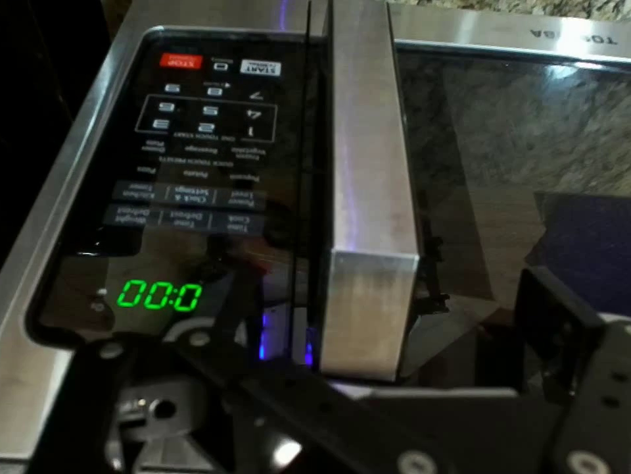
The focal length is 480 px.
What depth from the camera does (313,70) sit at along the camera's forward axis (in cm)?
24.3

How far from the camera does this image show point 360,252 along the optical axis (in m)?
0.128

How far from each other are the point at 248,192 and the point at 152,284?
53 mm

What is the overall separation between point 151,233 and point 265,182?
50 mm

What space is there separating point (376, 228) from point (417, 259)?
0.014 metres

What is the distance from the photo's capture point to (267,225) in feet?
0.601

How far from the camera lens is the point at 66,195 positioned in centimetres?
17.7

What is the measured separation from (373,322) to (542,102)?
174mm

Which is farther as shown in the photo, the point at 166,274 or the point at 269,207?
the point at 269,207

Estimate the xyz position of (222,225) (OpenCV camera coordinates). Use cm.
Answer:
(-3.5, -0.4, 18.1)

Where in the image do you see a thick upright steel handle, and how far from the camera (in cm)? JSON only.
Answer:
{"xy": [371, 151], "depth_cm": 15.2}

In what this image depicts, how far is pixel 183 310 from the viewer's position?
0.159 m

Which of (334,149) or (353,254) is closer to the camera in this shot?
(353,254)

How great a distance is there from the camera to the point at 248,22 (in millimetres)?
259

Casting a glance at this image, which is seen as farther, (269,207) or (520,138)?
(520,138)

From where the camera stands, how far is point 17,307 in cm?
14.9

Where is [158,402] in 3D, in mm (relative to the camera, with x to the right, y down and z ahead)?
(-36, 38, 110)

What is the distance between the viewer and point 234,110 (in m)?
0.219
